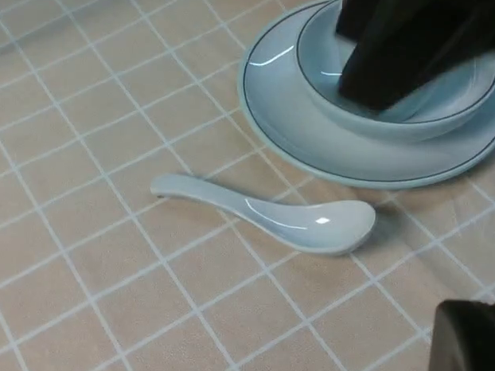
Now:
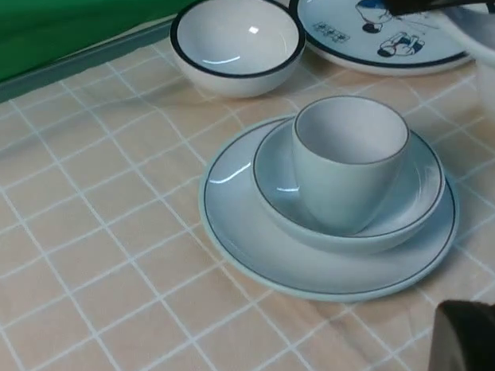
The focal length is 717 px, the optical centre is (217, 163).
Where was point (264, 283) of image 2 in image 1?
[305, 170]
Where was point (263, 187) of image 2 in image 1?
[306, 71]
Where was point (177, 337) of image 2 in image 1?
[215, 220]
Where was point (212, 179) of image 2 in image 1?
[252, 62]
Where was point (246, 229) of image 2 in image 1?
[287, 114]
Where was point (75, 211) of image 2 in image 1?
[110, 94]
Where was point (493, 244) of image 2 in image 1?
out of view
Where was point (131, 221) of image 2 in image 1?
[168, 105]
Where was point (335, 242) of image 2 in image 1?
[382, 126]
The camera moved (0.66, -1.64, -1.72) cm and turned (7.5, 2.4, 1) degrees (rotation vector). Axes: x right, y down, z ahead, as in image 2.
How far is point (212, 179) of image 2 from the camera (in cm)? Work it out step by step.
In image 1: (252, 62)
Lens distortion: small
Without the rotation = (252, 62) rotated by (-7.5, -2.4, -1) degrees = (221, 156)
Disparity in y = 156 - 179 = -23 px
Pixels from centre = 156 - 163 = -7 px
Depth = (focal length × move down - pixels from centre × move ahead) / disparity = (717 × (-1.64) - (-7) × (-1.72)) / (-23) = (-1175.88 - 12.04) / (-23) = -1187.92 / (-23) = 51.6 cm
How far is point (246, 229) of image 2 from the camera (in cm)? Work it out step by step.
In image 1: (287, 114)
Lens distortion: small
Without the rotation = (287, 114) rotated by (-7.5, -2.4, -1) degrees = (257, 207)
Disparity in y = 207 - 229 = -22 px
Pixels from centre = 207 - 163 = 44 px
Depth = (focal length × move down - pixels from centre × move ahead) / disparity = (717 × (-1.64) - 44 × (-1.72)) / (-22) = (-1175.88 - (-75.68)) / (-22) = -1100.2 / (-22) = 50.0 cm
